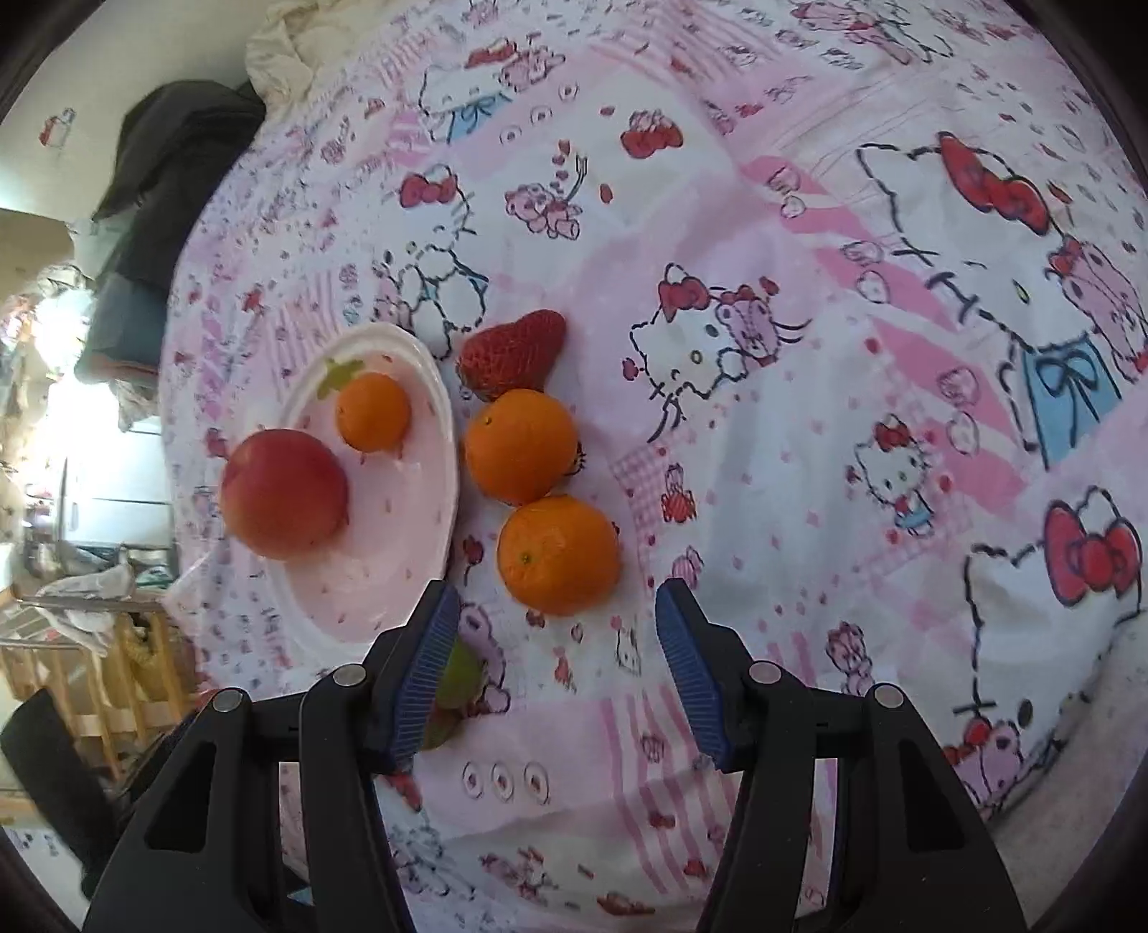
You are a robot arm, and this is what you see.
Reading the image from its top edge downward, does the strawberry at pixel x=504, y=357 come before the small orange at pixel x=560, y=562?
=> yes
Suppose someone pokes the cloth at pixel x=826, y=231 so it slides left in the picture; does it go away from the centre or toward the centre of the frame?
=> toward the centre
